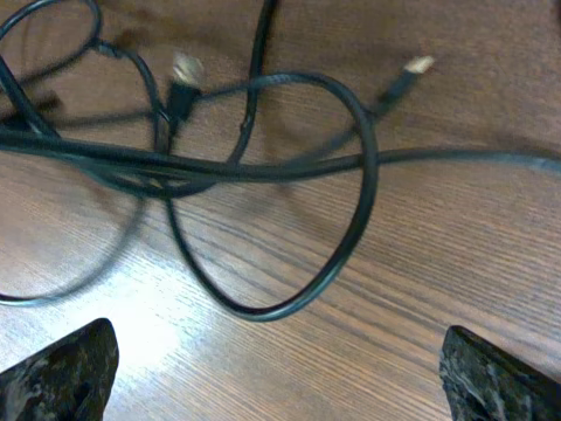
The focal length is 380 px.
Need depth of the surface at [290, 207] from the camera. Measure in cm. Its depth is about 20.5 cm.
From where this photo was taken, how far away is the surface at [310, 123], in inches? It's about 7.8 in away.
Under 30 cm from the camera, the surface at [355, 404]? yep
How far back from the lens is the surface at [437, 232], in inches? Roughly 6.8 in.
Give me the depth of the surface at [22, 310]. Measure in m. 0.322 m.
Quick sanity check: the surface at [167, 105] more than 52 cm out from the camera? nope
